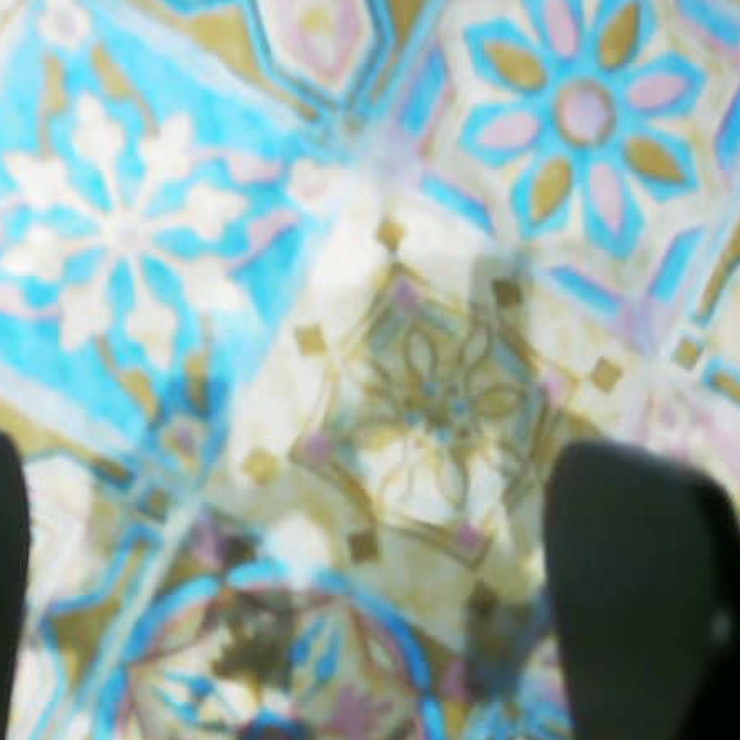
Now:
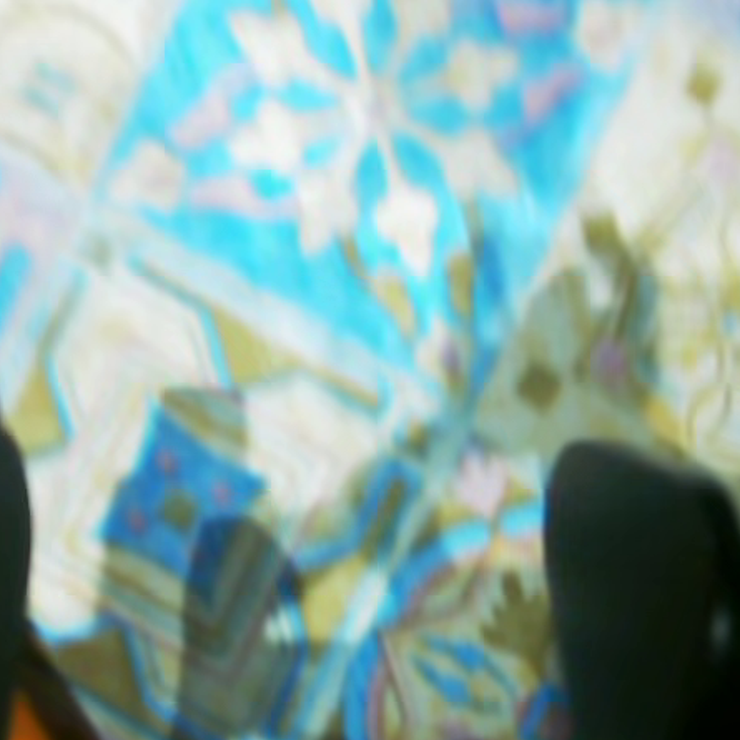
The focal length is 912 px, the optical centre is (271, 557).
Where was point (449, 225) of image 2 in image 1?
[187, 332]
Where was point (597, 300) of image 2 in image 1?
[307, 397]
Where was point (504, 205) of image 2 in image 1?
[232, 317]
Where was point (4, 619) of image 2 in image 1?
on the gripper
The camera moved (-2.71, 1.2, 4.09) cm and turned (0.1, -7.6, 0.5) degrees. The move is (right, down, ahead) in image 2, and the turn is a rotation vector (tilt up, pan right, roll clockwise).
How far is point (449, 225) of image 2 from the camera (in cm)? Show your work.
Same point in image 1: (187, 332)
Lens distortion: small
Without the rotation = (187, 332) rotated by (-0.1, 7.6, -0.5) degrees = (306, 335)
Parallax in x = 306 − 449 = -143 px
Pixels from centre = 306 − 271 = 35 px
Depth = (focal length × move right − pixels from centre × move ahead) / parallax = (912 × (-2.71) − 35 × 4.09) / (-143) = (-2471.52 − 143.15) / (-143) = -2614.67 / (-143) = 18.3 cm
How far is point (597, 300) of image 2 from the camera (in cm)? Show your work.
Same point in image 1: (307, 397)
Lens distortion: small
Without the rotation = (307, 397) rotated by (-0.1, 7.6, -0.5) degrees = (428, 396)
Parallax in x = 428 − 597 = -169 px
Pixels from centre = 428 − 271 = 157 px
Depth = (focal length × move right − pixels from centre × move ahead) / parallax = (912 × (-2.71) − 157 × 4.09) / (-169) = (-2471.52 − 642.13) / (-169) = -3113.65 / (-169) = 18.4 cm
